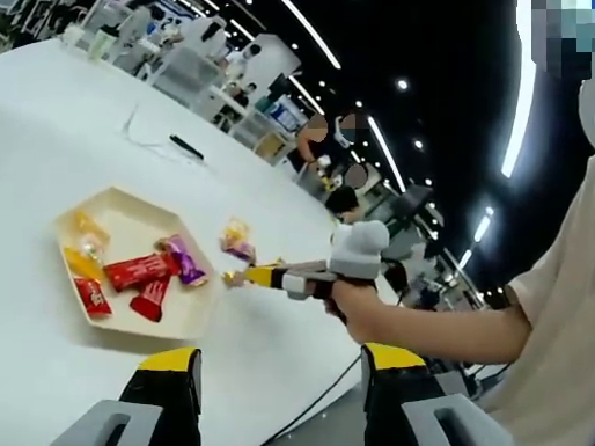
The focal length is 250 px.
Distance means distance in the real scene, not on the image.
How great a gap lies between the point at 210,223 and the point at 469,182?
4.80 m

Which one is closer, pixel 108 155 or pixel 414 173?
pixel 108 155

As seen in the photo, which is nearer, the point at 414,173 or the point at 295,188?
the point at 295,188

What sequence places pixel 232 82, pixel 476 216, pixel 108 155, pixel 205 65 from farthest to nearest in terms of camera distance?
pixel 476 216 > pixel 232 82 > pixel 205 65 > pixel 108 155

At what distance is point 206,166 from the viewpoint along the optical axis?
25.52 inches

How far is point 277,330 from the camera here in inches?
14.86

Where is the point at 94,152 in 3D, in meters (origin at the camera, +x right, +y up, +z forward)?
(-0.340, 0.127, 0.298)

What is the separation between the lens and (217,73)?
1.55 m

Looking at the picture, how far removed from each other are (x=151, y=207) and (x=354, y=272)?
0.939ft

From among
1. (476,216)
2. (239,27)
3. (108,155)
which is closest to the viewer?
(108,155)

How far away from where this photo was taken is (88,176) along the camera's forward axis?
25.8 cm

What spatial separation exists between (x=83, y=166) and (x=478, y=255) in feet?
20.33

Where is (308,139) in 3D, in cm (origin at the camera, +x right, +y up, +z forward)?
(8.9, 62.2, 176.4)

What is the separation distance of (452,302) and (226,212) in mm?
5817

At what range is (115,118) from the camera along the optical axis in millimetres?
415

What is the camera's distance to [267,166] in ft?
4.40

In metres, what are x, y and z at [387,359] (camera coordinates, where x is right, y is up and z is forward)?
(0.039, -0.057, 0.088)

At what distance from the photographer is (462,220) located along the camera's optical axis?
15.282 ft

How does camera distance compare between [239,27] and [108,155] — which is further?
[239,27]

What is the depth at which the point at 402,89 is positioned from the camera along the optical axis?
3.54 meters

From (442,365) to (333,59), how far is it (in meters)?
5.12

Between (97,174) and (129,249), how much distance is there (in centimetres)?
15.1

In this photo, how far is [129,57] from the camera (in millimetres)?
1553
